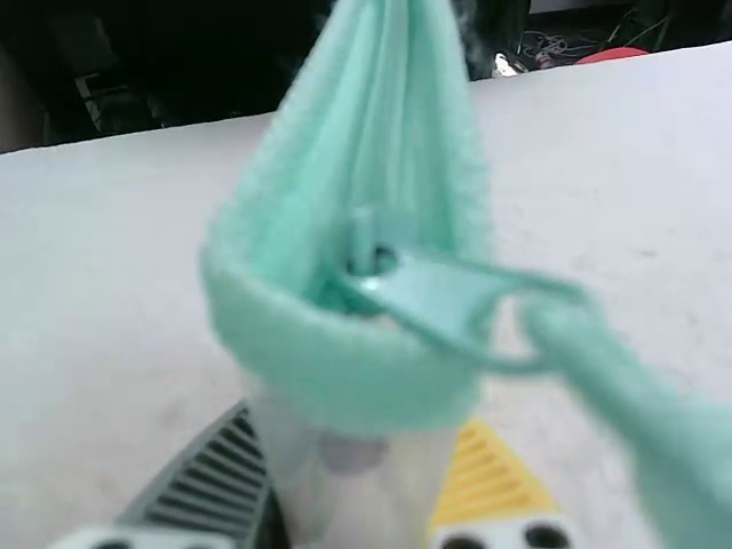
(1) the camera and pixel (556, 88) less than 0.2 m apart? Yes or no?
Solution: no
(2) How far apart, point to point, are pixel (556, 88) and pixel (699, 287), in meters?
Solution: 0.249 m
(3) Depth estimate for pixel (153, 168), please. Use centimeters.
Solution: 43.0 cm
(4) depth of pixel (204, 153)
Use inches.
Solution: 17.3 in
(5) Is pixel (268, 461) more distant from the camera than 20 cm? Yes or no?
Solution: no
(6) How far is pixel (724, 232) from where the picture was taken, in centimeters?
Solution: 34.4 cm
